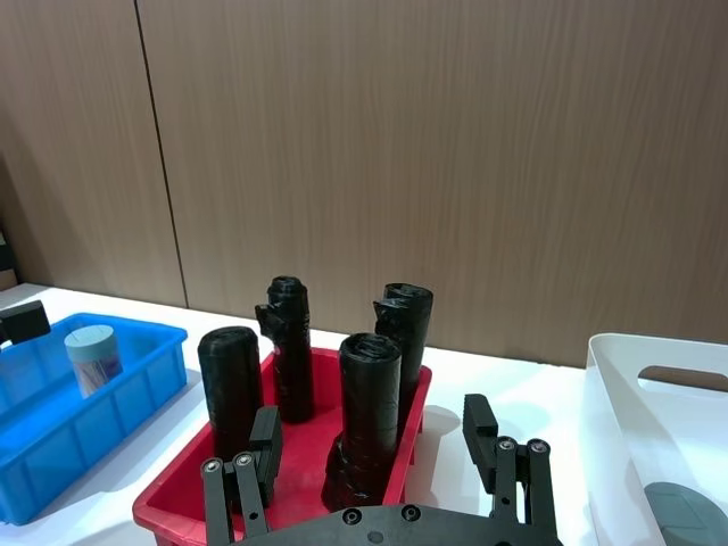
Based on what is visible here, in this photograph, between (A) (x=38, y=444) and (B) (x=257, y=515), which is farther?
(A) (x=38, y=444)

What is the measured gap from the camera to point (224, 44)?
1.930 feet

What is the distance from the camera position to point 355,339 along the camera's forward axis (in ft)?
1.124

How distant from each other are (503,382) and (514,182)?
0.821ft

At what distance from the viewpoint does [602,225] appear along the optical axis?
519 millimetres

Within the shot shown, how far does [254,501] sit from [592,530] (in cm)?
36.1

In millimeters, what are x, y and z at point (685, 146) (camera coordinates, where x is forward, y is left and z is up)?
(466, -340, 134)

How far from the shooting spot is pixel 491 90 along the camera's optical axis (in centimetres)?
50.6

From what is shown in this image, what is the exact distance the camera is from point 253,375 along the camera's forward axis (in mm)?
353

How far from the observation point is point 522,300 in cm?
58.2

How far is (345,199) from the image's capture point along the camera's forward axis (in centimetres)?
61.1

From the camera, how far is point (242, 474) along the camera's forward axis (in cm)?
13.2

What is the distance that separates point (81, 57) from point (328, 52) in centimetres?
39.4

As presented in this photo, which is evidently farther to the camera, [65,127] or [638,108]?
[65,127]

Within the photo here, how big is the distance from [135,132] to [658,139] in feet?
2.279

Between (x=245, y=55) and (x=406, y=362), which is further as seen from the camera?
(x=245, y=55)

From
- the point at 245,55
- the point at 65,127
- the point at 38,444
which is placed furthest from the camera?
the point at 65,127

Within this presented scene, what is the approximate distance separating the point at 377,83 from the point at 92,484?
1.722 ft

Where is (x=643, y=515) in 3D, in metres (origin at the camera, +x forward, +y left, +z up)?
(0.254, -0.161, -0.139)

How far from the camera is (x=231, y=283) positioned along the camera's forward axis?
724 mm

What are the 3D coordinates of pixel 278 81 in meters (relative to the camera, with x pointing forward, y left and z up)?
(0.583, 0.109, 0.252)

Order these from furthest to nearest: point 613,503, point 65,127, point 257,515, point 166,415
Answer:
point 65,127
point 166,415
point 613,503
point 257,515

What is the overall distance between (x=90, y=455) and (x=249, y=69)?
0.488 meters
